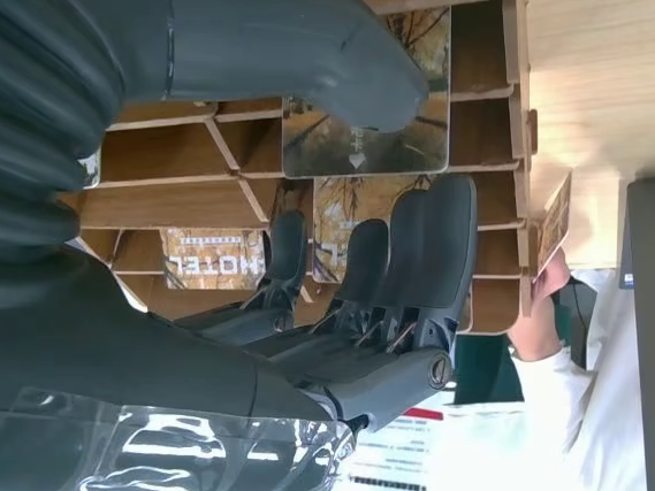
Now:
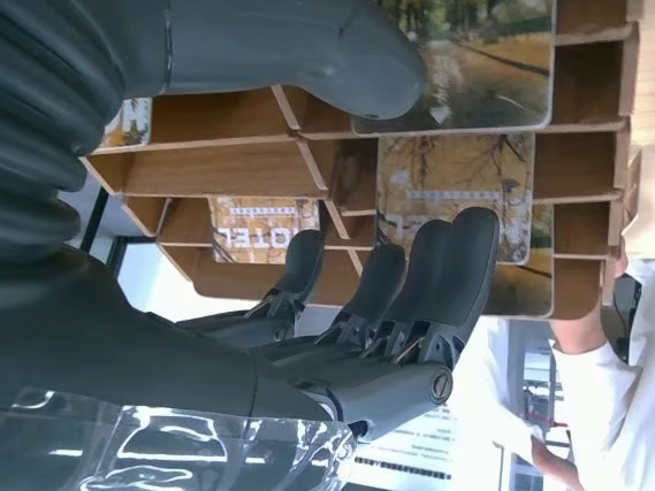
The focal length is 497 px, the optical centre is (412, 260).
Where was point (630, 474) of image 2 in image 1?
[589, 475]
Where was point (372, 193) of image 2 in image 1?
[309, 224]
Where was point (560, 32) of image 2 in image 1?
[454, 91]
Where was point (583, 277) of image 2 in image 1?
[503, 295]
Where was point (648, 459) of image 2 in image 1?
[605, 459]
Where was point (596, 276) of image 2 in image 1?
[516, 293]
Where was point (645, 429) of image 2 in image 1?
[601, 430]
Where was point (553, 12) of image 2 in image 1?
[448, 74]
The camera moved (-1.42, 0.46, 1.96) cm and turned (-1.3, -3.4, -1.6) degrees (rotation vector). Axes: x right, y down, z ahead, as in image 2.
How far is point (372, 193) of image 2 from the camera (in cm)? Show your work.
In image 1: (309, 224)
Lens distortion: small
Without the rotation = (309, 224) rotated by (1.3, 3.4, 1.6) degrees = (340, 211)
Parallax in x = 340 - 372 = -32 px
Pixels from centre = 340 - 412 = -72 px
Depth = (focal length × move right - pixels from centre × move ahead) / parallax = (497 × (-1.42) - (-72) × 1.96) / (-32) = (-705.74 - (-141.12)) / (-32) = -564.62 / (-32) = 17.6 cm
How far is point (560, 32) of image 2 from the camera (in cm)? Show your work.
In image 1: (454, 91)
Lens distortion: small
Without the rotation = (454, 91) rotated by (1.3, 3.4, 1.6) degrees = (489, 79)
Parallax in x = 489 - 560 = -71 px
Pixels from centre = 489 - 412 = 77 px
Depth = (focal length × move right - pixels from centre × move ahead) / parallax = (497 × (-1.42) - 77 × 1.96) / (-71) = (-705.74 - 150.92) / (-71) = -856.66 / (-71) = 12.1 cm
